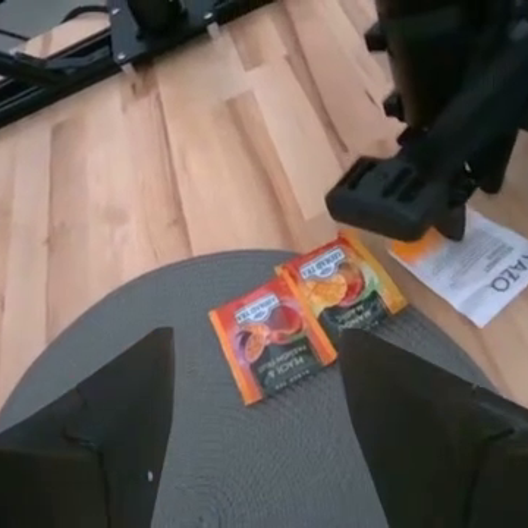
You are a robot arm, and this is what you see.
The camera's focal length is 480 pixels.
The forward offset of the orange tea sachet seen at <277, 349> from the gripper's fingertips along the gripper's axis is 17.7 cm.
The in-plane displacement between the gripper axis and the orange tea sachet seen at <277, 349> amounts to 2.9 cm right and 10.5 cm down.
